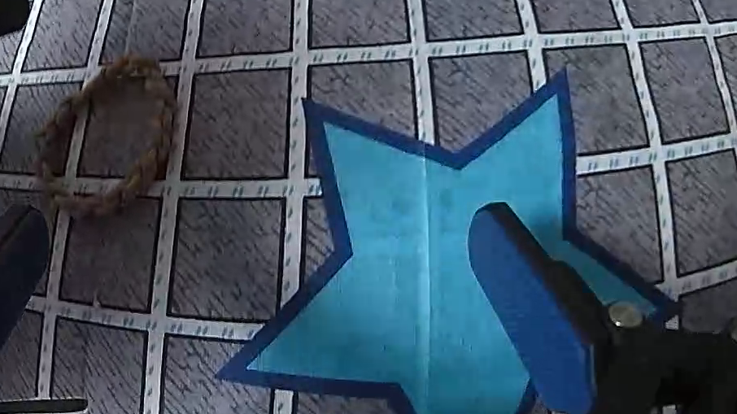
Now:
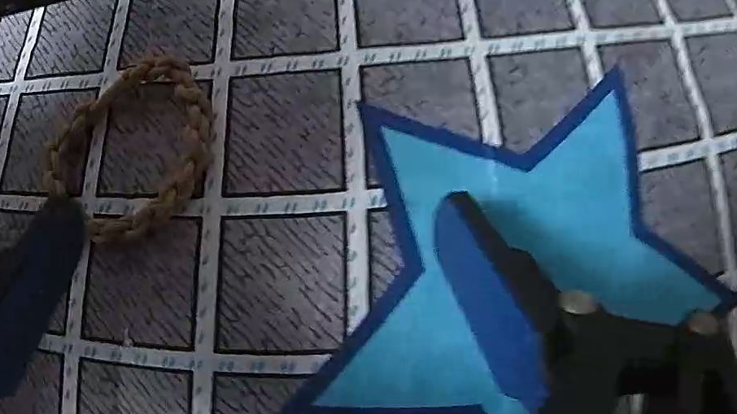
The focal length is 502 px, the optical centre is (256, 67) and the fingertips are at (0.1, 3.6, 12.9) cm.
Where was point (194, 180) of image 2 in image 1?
[156, 165]
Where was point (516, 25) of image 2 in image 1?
[463, 29]
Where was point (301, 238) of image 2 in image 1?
[245, 219]
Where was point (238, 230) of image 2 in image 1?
[193, 209]
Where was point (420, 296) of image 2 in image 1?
[347, 278]
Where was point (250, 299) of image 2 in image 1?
[200, 271]
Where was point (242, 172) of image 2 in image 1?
[198, 158]
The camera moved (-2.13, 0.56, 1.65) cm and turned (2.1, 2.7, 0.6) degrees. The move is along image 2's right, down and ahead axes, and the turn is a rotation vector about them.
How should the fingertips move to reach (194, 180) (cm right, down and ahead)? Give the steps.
In image 1: (156, 165)
Lens distortion: small
With the camera's turn undone = (156, 165) rotated by (-2.1, -2.7, -0.6) degrees = (131, 187)
Shift in x = 131 - 194 = -63 px
Pixels from centre = 131 - 256 = -125 px
Depth = (focal length * move right - pixels from centre * move ahead) / shift = (502 * (-2.13) - (-125) * 1.65) / (-63) = (-1069.26 - (-206.25)) / (-63) = -863.01 / (-63) = 13.7 cm
Right of the camera: about -1.8 cm
Down from the camera: about 3.2 cm
From the fingertips = (right, down, depth) - fingertips = (-1.8, 3.2, 13.7) - (0.1, 3.6, 12.9) = (-1.9, -0.4, 0.8) cm
Between the fingers? maybe
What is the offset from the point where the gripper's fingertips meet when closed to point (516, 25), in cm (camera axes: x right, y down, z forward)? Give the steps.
In image 1: (463, 29)
Lens distortion: too large to triangulate
Estimated depth: about 14.2 cm
Right of the camera: about 8.2 cm
Down from the camera: about -1.3 cm
From the fingertips = (right, down, depth) - fingertips = (8.2, -1.3, 14.2) - (0.1, 3.6, 12.9) = (8.1, -4.9, 1.3) cm
Between the fingers? no
